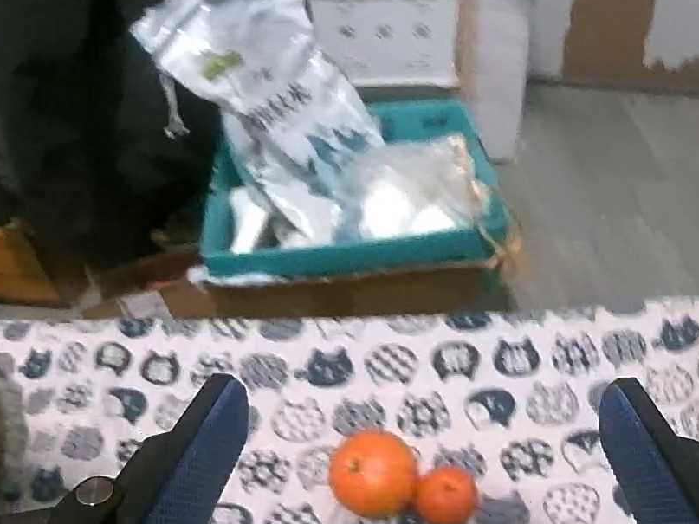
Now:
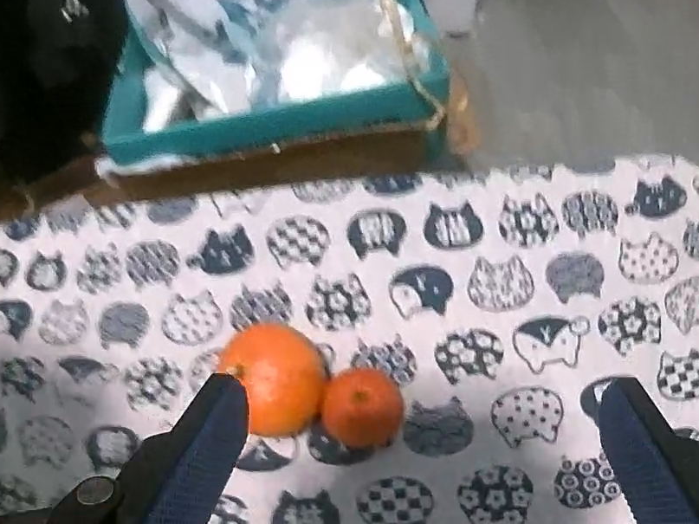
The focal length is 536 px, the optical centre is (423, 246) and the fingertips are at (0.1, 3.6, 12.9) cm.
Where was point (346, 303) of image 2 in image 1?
[431, 416]
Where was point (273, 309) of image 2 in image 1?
[369, 417]
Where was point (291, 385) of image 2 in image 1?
[394, 478]
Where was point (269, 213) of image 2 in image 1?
[367, 339]
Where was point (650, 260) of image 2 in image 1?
[670, 384]
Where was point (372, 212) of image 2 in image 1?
[452, 344]
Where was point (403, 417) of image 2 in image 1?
[476, 504]
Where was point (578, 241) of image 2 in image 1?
[614, 370]
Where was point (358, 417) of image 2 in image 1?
[444, 504]
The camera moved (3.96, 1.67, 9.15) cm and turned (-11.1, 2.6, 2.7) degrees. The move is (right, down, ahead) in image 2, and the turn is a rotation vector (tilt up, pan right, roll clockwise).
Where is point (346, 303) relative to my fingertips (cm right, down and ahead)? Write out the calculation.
Match in image 1: (431, 416)
Lens distortion: small
Corrected for the turn = (431, 416) rotated by (11.1, -2.6, -2.7) degrees = (412, 307)
Parallax in x = 412 − 346 = 66 px
Pixels from centre = 412 − 423 = -11 px
Depth = (focal length × move right − pixels from centre × move ahead) ÷ parallax = (536 × 3.96 − (-11) × 9.15) ÷ 66 = (2122.56 − (-100.65)) ÷ 66 = 2223.21 ÷ 66 = 33.7 cm
Right of the camera = (x − centre x) × depth ÷ focal length = (346 − 423) × 33.7 ÷ 536 = -4.8 cm
Down from the camera = (y − centre y) × depth ÷ focal length = (303 − 246) × 33.7 ÷ 536 = 3.6 cm
From the fingertips = (right, down, depth) − fingertips = (-4.8, 3.6, 33.7) − (0.1, 3.6, 12.9) = (-4.9, 0.0, 20.8) cm
Would closing now pinch that exact spot? no
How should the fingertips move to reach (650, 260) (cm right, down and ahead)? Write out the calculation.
Match in image 1: (670, 384)
Lens distortion: too large to triangulate
Estimated depth ≈ 34.2 cm
Right of the camera ≈ 15.4 cm
Down from the camera ≈ 1.0 cm
From the fingertips = (right, down, depth) − fingertips = (15.4, 1.0, 34.2) − (0.1, 3.6, 12.9) = (15.3, -2.6, 21.3) cm
Would closing now pinch that exact spot? no
